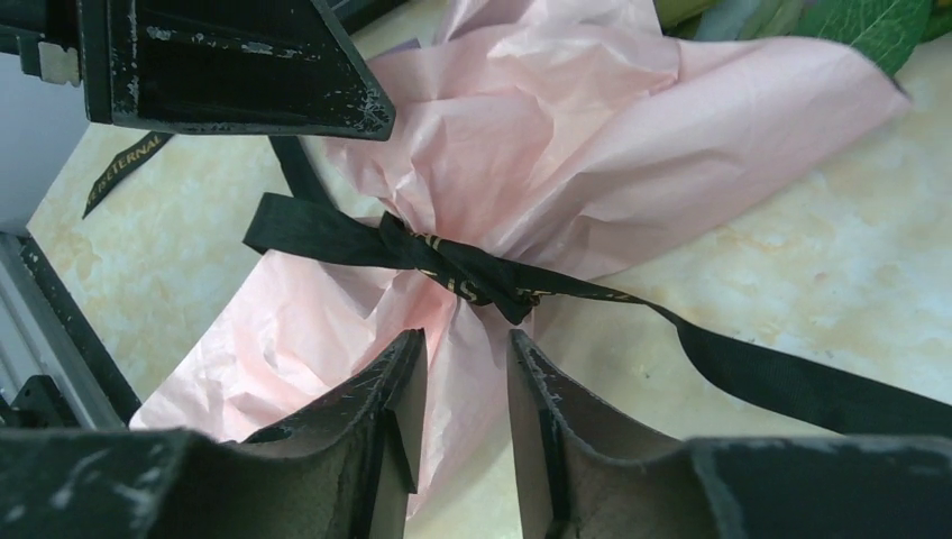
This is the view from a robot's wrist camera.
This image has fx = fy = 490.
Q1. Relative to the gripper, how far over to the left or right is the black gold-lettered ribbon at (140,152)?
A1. 27.6 cm to the left

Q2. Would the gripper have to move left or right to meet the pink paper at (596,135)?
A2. Right

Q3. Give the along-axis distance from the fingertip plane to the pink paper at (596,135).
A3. 6.6 cm

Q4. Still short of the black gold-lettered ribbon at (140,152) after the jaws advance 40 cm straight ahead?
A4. No

